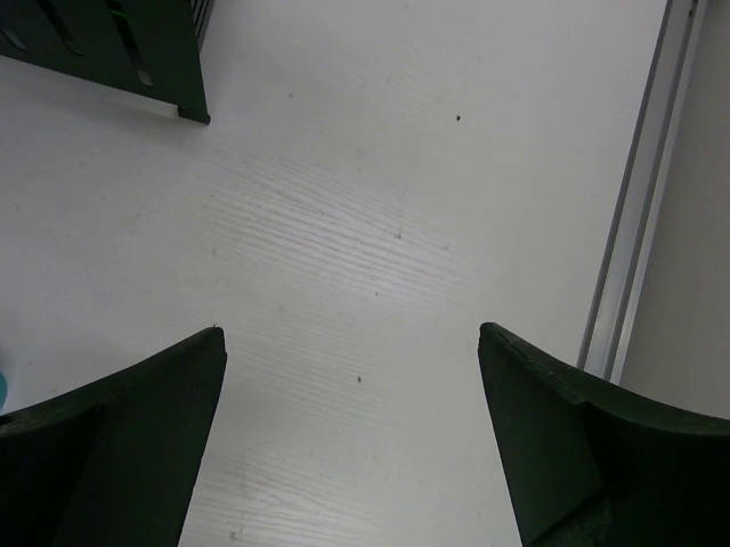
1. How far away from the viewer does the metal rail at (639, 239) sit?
about 16.0 in
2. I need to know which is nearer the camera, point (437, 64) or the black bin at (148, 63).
the black bin at (148, 63)
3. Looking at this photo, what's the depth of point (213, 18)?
about 11.8 in
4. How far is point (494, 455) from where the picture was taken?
about 13.5 in
